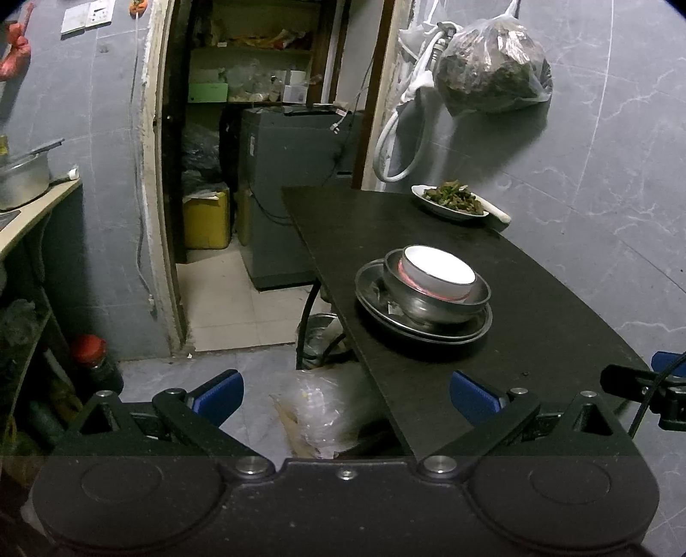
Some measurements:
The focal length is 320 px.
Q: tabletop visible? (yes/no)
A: yes
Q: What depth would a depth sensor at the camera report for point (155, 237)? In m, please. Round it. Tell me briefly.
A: It's roughly 0.89 m from the lens.
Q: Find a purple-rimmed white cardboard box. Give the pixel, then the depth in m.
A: I don't see the purple-rimmed white cardboard box anywhere in the frame.
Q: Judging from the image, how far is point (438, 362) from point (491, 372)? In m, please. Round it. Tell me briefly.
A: About 0.06 m, straight-line.
